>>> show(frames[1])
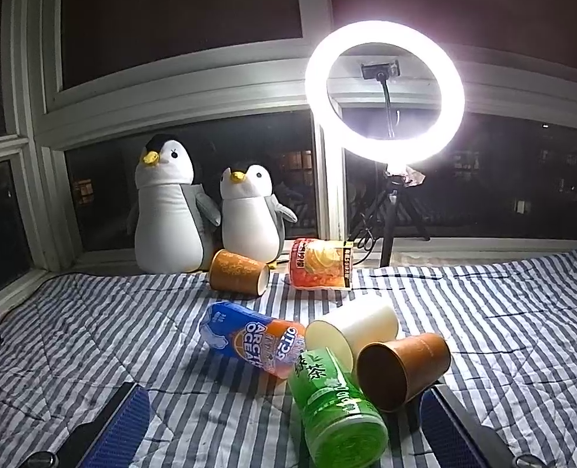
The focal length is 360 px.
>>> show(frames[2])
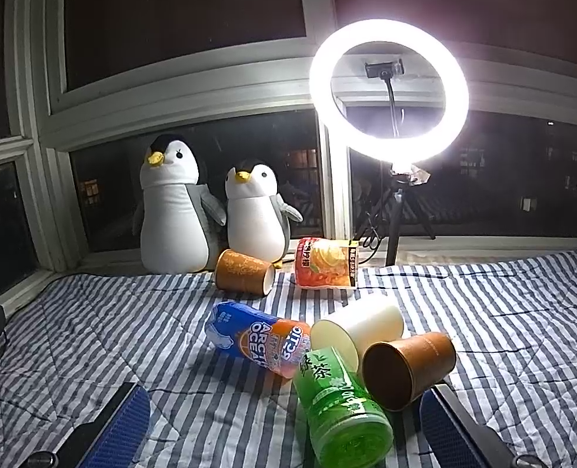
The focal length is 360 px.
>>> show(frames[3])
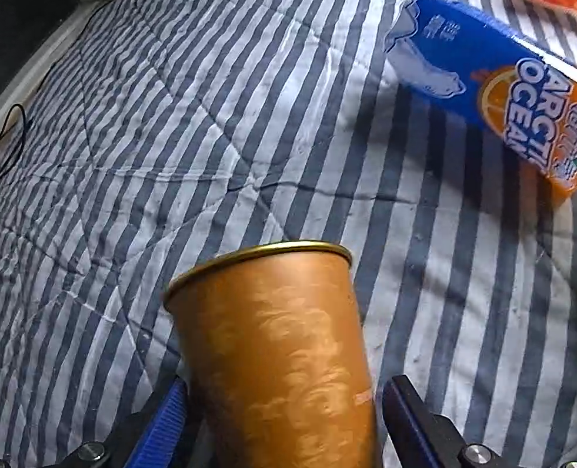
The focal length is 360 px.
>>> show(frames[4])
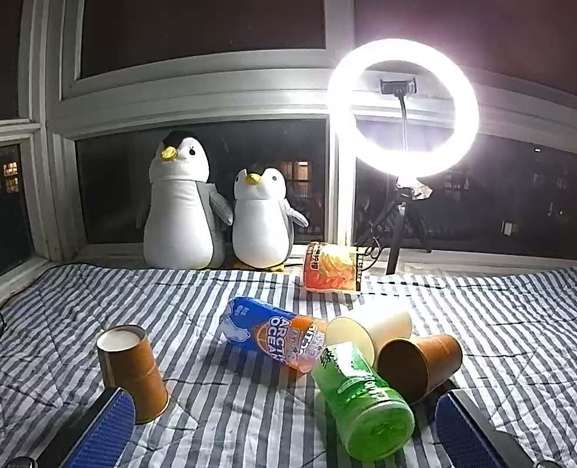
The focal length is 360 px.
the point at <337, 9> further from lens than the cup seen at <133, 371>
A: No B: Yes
B
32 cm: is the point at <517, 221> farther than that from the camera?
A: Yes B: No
A
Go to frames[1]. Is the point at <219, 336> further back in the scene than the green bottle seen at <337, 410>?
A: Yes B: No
A
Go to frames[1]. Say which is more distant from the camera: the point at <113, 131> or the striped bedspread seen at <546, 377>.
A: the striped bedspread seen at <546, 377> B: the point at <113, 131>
B
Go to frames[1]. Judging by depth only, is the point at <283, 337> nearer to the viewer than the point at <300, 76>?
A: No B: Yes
B
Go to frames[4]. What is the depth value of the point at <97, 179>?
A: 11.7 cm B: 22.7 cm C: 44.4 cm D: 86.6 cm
D
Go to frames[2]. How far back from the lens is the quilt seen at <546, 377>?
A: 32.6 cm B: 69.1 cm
A
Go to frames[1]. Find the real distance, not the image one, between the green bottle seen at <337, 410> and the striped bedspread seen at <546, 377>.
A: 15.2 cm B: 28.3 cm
B
